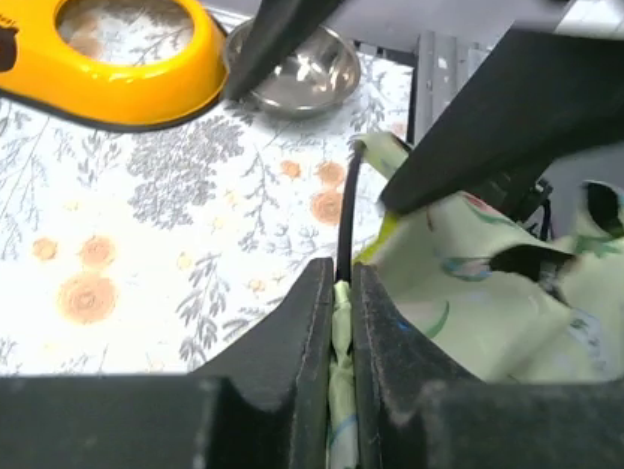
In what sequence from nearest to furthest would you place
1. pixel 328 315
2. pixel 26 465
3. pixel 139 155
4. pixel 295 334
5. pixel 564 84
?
pixel 26 465 → pixel 295 334 → pixel 328 315 → pixel 564 84 → pixel 139 155

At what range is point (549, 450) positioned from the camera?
3.1 cm

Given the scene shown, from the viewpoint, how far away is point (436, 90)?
66.2 cm

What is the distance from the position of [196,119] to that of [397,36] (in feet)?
0.968

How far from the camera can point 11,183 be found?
0.498 meters

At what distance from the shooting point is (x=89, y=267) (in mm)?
469

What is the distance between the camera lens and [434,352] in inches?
3.48

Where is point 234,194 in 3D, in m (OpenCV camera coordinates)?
(-0.069, -0.037, 0.533)

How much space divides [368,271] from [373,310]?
26mm

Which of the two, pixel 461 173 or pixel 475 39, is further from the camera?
pixel 475 39

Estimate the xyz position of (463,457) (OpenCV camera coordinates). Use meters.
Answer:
(0.010, 0.014, 0.038)

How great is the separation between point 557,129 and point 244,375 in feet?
0.372

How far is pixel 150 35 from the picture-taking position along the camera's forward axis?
2.046 feet

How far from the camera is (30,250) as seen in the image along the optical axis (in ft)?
1.536

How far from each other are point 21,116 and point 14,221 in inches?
4.50

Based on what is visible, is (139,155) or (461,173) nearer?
(461,173)

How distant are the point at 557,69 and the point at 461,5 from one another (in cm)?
57.1

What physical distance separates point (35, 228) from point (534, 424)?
504mm

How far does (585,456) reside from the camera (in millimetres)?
31

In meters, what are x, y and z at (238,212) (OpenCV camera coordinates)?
(-0.064, -0.020, 0.522)

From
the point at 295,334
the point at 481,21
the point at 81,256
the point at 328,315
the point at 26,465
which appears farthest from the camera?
the point at 481,21

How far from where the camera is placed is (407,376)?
0.257 feet
